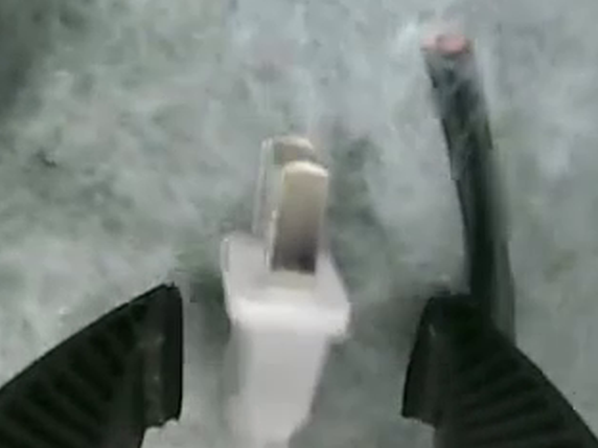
<question>21 cm: is the plug at (282, 278) farther than that from the camera? Yes or no?</question>
<answer>no</answer>
<question>4.6 cm: is the spot at (380, 39) farther than that from the camera? Yes or no?</question>
<answer>yes</answer>
<question>20 cm: is the spot at (142, 52) farther than that from the camera? Yes or no?</question>
<answer>no</answer>
<question>20 cm: is the spot at (171, 29) farther than that from the camera? Yes or no?</question>
<answer>no</answer>
<question>20 cm: is the spot at (391, 112) farther than that from the camera? Yes or no?</question>
<answer>no</answer>
<question>6 cm: is the spot at (533, 217) farther than that from the camera? Yes or no?</question>
<answer>yes</answer>
<question>Could you estimate how far the spot at (416, 29) is from the camera in cm?</question>
<answer>about 11.2 cm</answer>
<question>What distance separates the spot at (133, 54) from the camera in cm?</question>
<answer>about 11.3 cm</answer>
